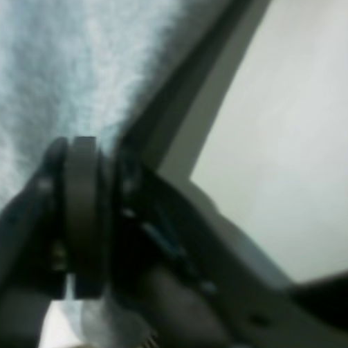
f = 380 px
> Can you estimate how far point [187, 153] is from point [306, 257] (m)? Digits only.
0.050
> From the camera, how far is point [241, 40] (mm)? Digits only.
132
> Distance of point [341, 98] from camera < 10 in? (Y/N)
Y
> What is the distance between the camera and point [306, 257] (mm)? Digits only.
118
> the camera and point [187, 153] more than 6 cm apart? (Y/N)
Y
